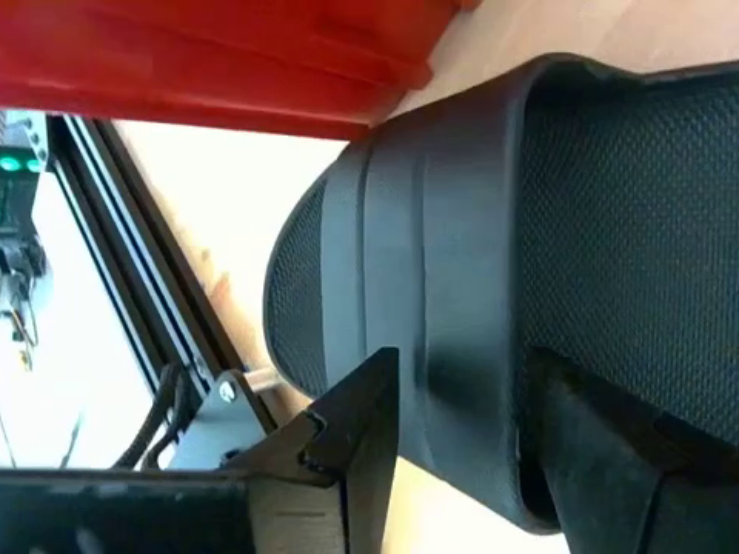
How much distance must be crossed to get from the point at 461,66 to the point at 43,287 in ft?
1.509

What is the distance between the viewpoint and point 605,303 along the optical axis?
0.119 meters

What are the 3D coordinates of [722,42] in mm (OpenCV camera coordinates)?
(90, -60, 121)

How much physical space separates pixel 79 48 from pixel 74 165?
318 millimetres

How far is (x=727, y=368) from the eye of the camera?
0.346 ft

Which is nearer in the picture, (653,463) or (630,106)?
(653,463)

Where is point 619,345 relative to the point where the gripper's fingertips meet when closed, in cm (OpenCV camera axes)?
(4.4, -0.3, 0.9)

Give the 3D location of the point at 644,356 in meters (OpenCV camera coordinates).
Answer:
(0.066, 0.019, 0.115)

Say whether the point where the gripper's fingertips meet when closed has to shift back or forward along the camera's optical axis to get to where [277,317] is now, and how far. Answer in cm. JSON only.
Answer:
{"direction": "forward", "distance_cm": 7.6}

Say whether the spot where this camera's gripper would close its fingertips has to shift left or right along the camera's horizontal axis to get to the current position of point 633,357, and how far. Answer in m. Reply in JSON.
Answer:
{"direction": "right", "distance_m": 0.047}

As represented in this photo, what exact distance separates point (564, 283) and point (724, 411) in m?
0.045

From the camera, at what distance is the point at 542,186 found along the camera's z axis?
0.122 metres

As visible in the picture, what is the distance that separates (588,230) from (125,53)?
0.370 feet

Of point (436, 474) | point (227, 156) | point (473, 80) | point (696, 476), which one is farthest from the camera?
point (227, 156)

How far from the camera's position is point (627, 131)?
11.4 cm

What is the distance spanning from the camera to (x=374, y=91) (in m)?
0.169

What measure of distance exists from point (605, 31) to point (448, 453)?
12.5cm

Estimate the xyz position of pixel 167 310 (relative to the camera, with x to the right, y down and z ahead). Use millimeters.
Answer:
(-115, 19, 291)

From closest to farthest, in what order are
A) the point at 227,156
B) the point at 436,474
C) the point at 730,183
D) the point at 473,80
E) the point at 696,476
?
the point at 696,476 < the point at 730,183 < the point at 436,474 < the point at 473,80 < the point at 227,156

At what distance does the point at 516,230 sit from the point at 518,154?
0.59 inches

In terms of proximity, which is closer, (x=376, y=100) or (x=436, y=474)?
(x=436, y=474)

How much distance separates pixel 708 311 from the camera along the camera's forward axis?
0.107 meters

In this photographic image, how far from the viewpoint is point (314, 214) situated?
16.6 centimetres

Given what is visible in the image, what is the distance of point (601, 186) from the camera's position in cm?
11.8

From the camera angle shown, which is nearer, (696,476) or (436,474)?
(696,476)

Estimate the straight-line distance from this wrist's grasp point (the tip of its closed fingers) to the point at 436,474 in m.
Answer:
0.033

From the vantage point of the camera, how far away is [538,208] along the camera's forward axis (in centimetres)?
12.3
